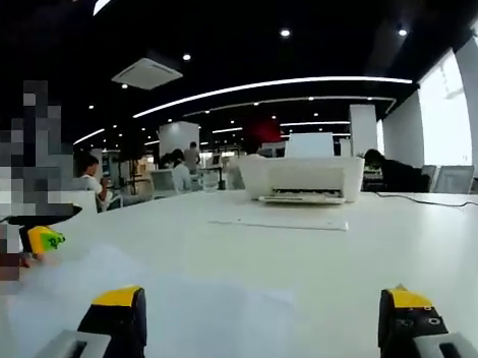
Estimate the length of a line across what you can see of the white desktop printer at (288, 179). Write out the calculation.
Physical span: about 40.3 cm
Opposite edges: (243, 179), (361, 180)
Span in pixels = sqrt((361 - 243)^2 + (180 - 179)^2) = 118 px
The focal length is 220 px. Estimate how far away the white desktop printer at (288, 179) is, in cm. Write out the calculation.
Depth = focal length * physical span / span in pixels = 220 * 40.3 / 118 = 75.1 cm
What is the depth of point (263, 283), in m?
0.215
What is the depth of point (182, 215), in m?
0.563
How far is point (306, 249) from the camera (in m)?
0.304
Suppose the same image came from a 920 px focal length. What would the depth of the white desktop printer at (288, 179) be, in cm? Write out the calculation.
Depth = focal length * physical span / span in pixels = 920 * 40.3 / 118 = 314.2 cm
